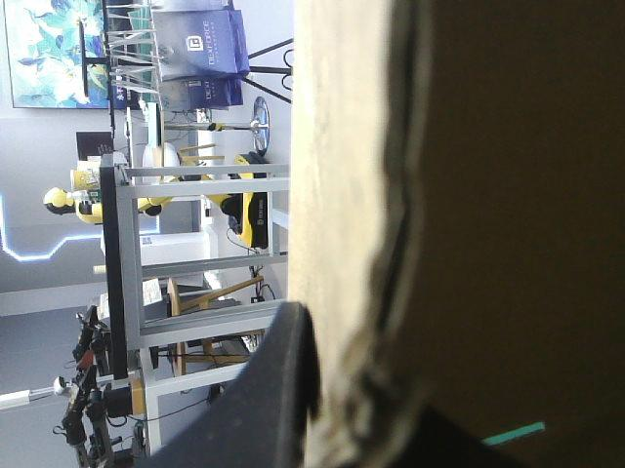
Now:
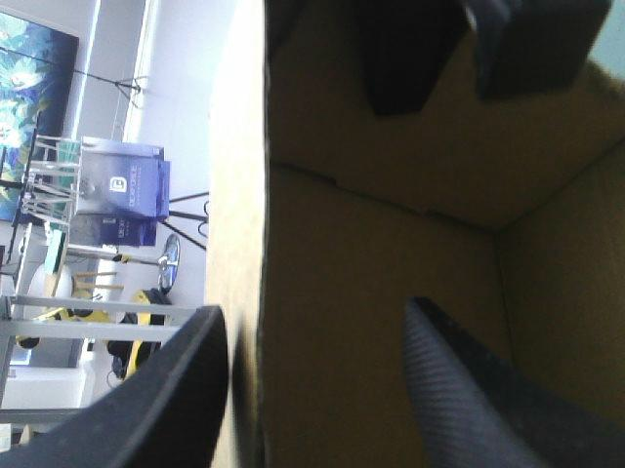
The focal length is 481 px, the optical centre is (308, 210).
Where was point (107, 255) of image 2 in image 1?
[202, 126]
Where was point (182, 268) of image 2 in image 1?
[273, 128]
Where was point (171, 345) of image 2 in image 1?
on the gripper
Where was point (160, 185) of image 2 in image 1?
[236, 38]
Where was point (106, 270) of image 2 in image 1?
[206, 143]
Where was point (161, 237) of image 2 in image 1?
[247, 96]
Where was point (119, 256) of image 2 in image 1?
[213, 125]
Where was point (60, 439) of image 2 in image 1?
on the gripper
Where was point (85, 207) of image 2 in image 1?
[169, 72]
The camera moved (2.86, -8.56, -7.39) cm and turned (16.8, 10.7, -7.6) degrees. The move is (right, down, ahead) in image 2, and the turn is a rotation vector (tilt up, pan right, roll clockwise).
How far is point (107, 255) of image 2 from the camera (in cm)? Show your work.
In image 1: (202, 126)
Lens distortion: small
Without the rotation = (202, 126) rotated by (-16.8, -10.7, 7.6) degrees = (108, 247)
Shift in y = 247 - 255 = -8 px, too small to triangulate
Depth by eye ~ 559.6 cm
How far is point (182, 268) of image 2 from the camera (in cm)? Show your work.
In image 1: (273, 128)
Lens distortion: small
Without the rotation = (273, 128) rotated by (-16.8, -10.7, 7.6) degrees = (183, 260)
Shift in y = 260 - 268 = -8 px, too small to triangulate
Depth by eye ~ 465.2 cm
